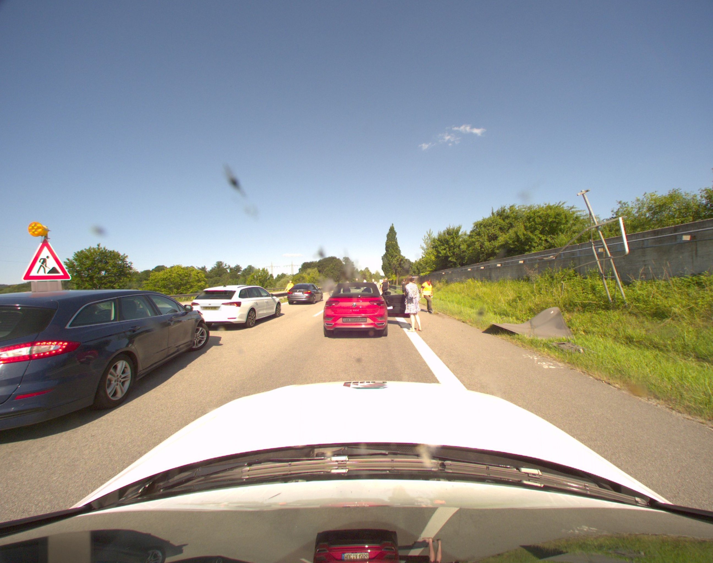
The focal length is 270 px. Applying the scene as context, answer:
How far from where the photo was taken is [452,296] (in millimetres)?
20948

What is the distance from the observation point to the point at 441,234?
3044 cm

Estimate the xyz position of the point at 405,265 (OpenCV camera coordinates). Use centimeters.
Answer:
(859, -287, 5272)

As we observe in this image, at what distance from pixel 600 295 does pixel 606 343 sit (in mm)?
3032

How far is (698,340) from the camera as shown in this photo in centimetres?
524

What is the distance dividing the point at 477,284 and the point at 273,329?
14494 millimetres

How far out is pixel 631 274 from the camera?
28.7 ft

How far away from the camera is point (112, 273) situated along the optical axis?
3101 cm

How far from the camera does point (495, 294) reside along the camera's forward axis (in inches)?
559

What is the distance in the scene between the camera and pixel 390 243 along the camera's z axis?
210ft

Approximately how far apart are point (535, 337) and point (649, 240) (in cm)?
554

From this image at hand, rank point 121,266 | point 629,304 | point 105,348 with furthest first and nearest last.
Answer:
point 121,266 > point 629,304 > point 105,348

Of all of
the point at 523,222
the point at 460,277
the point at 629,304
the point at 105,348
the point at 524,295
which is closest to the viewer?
the point at 105,348

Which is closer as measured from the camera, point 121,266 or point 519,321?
point 519,321

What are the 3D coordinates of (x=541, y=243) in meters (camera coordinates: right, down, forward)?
(10.51, -2.09, 15.57)

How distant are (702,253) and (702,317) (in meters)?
2.33

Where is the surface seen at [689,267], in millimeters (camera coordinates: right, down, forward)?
(8808, -334, 7165)

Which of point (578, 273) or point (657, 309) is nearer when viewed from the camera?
point (657, 309)

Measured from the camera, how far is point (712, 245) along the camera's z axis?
6.68m

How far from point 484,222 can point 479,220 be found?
1.24 m

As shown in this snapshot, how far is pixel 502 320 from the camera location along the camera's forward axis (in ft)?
33.0

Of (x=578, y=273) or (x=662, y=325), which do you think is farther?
(x=578, y=273)

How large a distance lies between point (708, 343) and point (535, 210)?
13.2 metres
